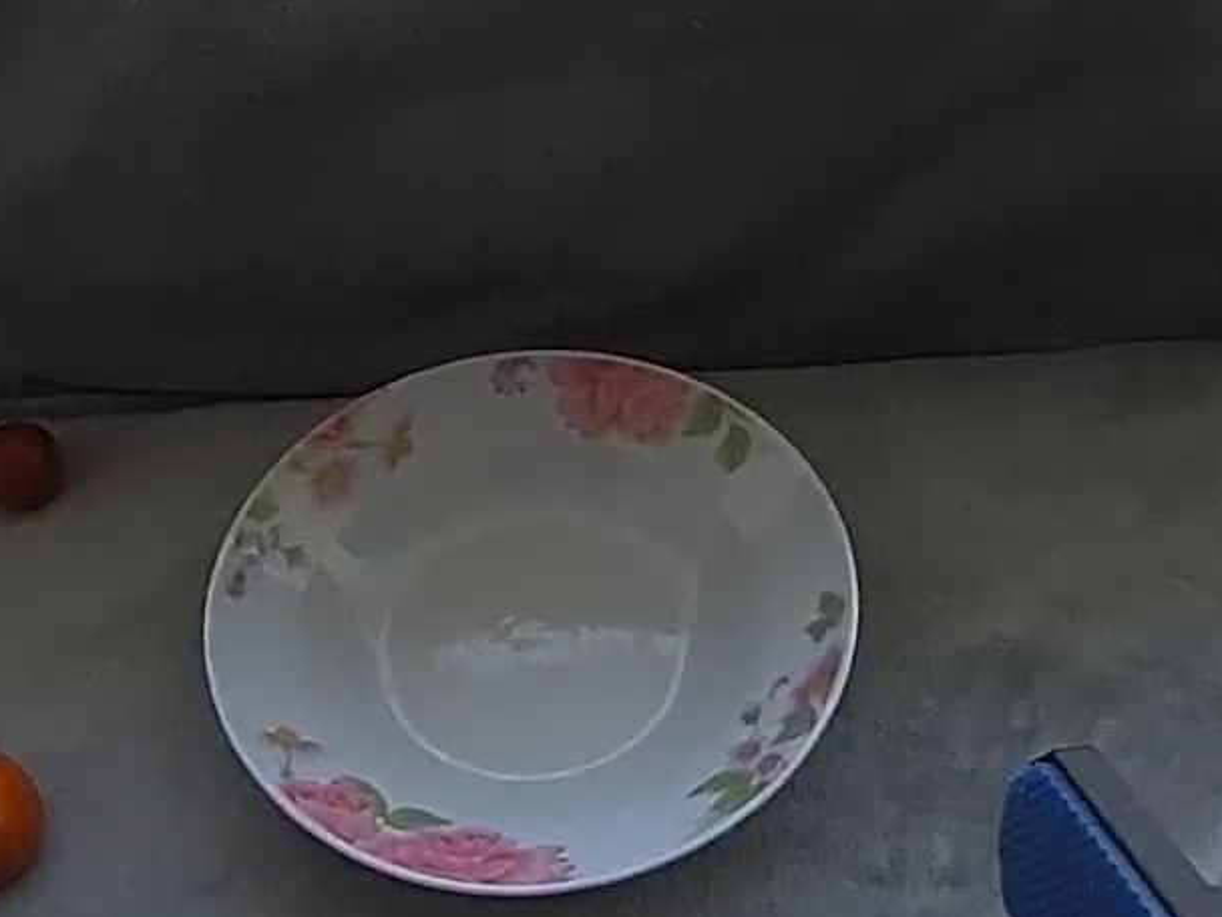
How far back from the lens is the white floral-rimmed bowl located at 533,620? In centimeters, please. 35.9 centimeters or so.
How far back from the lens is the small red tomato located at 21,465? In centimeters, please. 40.2 centimeters or so.
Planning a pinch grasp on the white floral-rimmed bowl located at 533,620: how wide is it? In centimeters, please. About 17.9 centimeters, judging by the image.
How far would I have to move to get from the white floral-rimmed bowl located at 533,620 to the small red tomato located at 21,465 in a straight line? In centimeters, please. approx 18.2 centimeters
